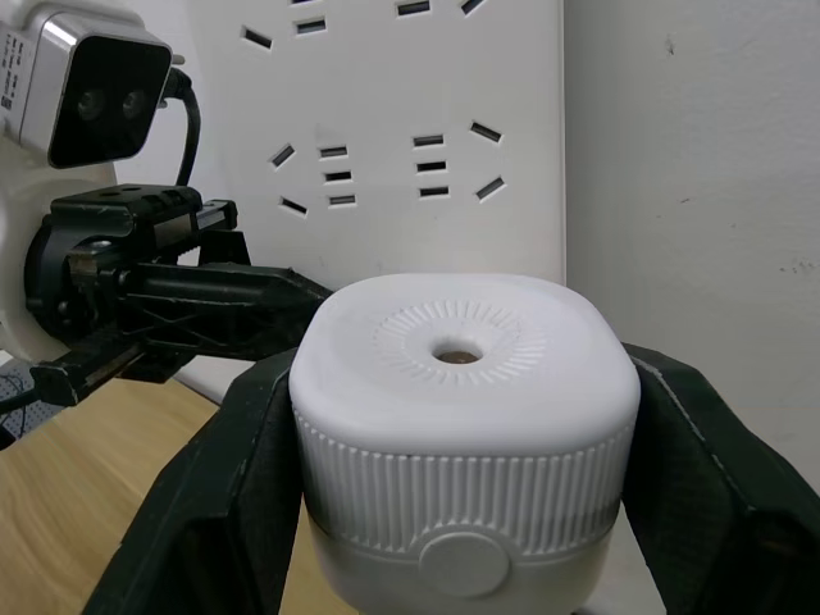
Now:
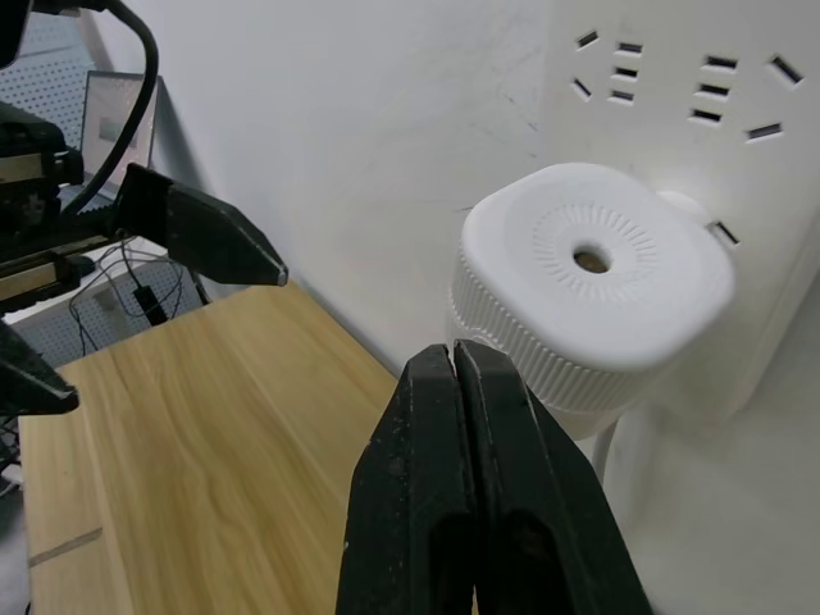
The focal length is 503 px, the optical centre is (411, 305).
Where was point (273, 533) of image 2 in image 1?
out of view
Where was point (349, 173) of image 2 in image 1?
hidden
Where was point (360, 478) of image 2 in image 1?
on the gripper
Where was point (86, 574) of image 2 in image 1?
out of view
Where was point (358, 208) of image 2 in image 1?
hidden
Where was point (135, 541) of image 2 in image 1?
out of view
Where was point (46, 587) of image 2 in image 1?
out of view
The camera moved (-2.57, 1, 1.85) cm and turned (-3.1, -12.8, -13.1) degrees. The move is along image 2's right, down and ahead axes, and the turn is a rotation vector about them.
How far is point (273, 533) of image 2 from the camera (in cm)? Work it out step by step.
Same point in image 1: out of view, so can't triangulate
Estimated depth ~ 33.9 cm
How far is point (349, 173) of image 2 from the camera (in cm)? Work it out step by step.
Same point in image 1: hidden, so can't triangulate
Estimated depth ~ 38.7 cm
